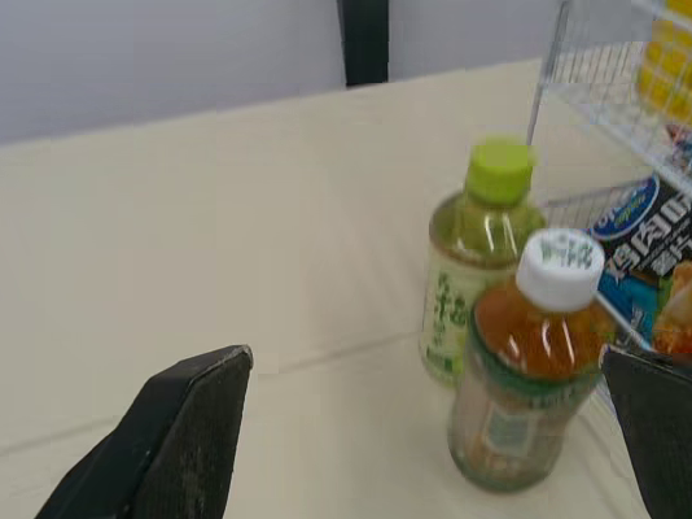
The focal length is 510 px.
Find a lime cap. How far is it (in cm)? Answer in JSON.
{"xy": [502, 162], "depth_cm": 23.2}
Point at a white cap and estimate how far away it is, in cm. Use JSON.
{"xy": [561, 260], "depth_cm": 18.6}
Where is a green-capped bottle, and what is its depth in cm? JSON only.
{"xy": [481, 226], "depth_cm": 24.7}
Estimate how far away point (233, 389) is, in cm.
9.2
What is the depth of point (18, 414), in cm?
31.8
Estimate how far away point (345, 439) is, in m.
0.304
